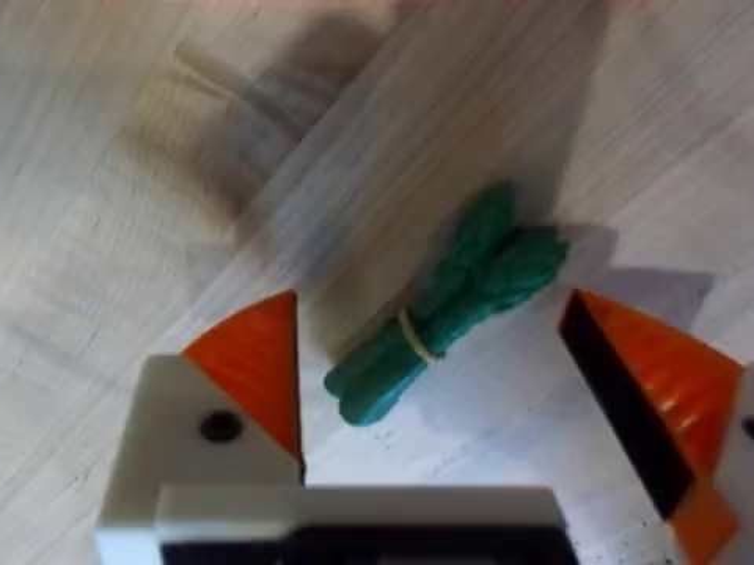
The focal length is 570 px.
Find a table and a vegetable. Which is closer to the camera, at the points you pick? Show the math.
Table: at (82, 314), depth ≈ 22.0 cm
Vegetable: at (446, 306), depth ≈ 18.3 cm
Compare the depths: 18.3 < 22.0
Closer to the camera: vegetable
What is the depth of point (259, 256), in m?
0.20
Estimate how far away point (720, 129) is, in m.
0.17
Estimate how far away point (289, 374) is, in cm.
14.7
